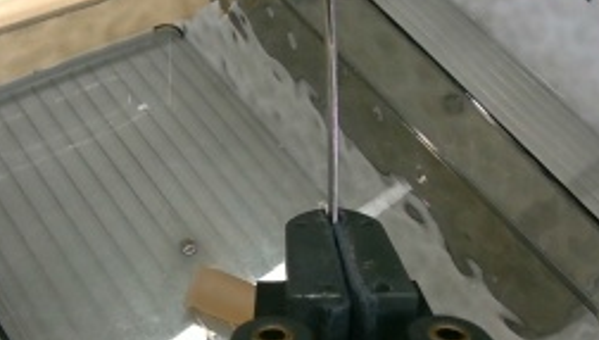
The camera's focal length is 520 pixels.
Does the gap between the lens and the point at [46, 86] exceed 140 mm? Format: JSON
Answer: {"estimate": true}
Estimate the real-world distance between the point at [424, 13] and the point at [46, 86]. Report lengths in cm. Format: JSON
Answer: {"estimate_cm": 24.9}
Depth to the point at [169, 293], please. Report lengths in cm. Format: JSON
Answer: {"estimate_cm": 21.6}
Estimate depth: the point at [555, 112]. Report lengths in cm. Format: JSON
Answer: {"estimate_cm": 33.9}
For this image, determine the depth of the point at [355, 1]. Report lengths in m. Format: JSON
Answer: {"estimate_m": 0.239}
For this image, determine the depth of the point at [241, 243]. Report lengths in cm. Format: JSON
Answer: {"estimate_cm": 23.7}
